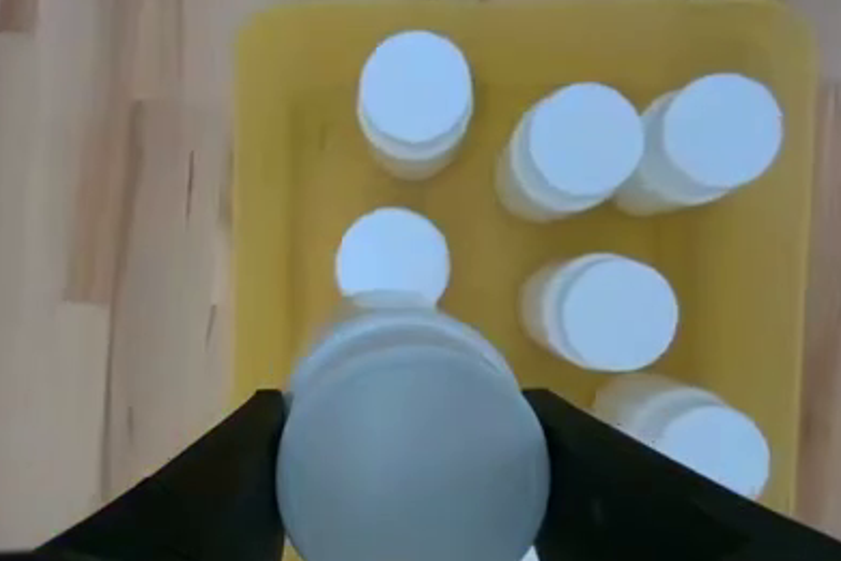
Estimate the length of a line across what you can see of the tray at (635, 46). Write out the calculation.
Real size ≈ 20.8 cm
Opposite edges: (235, 235), (804, 255)
Size in pixels = √((804 − 235)² + (255 − 235)²) = 569 px
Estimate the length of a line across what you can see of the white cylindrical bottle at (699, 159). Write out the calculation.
Real size ≈ 3.6 cm
Opposite edges: (668, 93), (717, 198)
Size in pixels = √((717 − 668)² + (198 − 93)²) = 116 px
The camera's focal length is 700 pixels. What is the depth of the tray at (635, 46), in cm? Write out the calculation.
Distance from the camera = focal length × real size / size in pixels = 700 × 20.8 / 569 = 25.6 cm
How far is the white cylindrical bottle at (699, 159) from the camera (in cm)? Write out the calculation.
Distance from the camera = focal length × real size / size in pixels = 700 × 3.6 / 116 = 21.7 cm
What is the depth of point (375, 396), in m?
0.085
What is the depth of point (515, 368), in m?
0.291
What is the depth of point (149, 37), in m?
0.301
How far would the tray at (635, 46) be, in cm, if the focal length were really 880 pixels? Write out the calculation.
Distance from the camera = focal length × real size / size in pixels = 880 × 20.8 / 569 = 32.2 cm
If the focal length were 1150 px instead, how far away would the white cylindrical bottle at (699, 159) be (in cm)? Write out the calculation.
Distance from the camera = focal length × real size / size in pixels = 1150 × 3.6 / 116 = 35.7 cm
